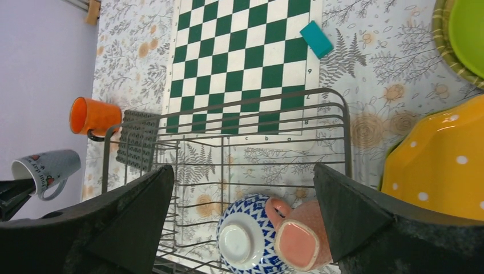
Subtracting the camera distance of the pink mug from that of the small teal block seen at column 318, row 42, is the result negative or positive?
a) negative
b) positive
b
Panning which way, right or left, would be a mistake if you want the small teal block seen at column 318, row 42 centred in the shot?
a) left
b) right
a
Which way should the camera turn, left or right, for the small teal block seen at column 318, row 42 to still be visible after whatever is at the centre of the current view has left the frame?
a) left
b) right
b
